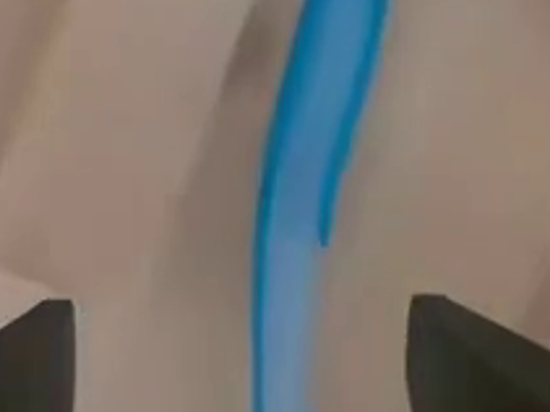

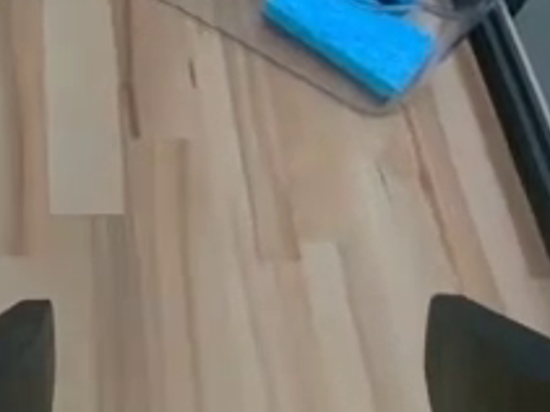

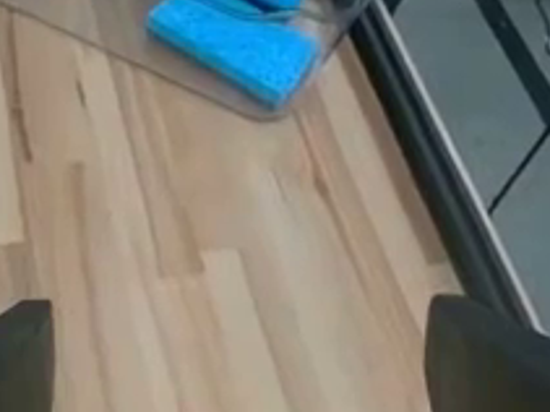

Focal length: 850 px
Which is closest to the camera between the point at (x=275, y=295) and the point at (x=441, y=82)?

Of the point at (x=441, y=82) and the point at (x=275, y=295), the one nearer the lens is the point at (x=275, y=295).

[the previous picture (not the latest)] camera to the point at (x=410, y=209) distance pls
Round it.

The range from the camera to the point at (x=410, y=209) is 52 centimetres.

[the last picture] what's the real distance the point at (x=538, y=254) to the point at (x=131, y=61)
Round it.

Between the point at (x=538, y=254) and the point at (x=131, y=61), the distance is 131 centimetres.

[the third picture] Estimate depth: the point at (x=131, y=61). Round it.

The distance between the lens and the point at (x=131, y=61) is 54 centimetres.

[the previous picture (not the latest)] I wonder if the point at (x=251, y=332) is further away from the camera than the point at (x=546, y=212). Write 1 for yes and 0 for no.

0

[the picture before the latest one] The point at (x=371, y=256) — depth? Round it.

The camera sees the point at (x=371, y=256) at a depth of 49 centimetres.

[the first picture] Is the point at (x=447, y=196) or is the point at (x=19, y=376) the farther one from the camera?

Out of the point at (x=447, y=196) and the point at (x=19, y=376), the one further from the camera is the point at (x=447, y=196).

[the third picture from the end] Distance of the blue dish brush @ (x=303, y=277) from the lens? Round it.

Measured from the camera, the blue dish brush @ (x=303, y=277) is 19 centimetres away.

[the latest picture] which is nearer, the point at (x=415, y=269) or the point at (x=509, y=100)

Looking at the point at (x=415, y=269) and the point at (x=509, y=100), the camera sits closer to the point at (x=415, y=269).

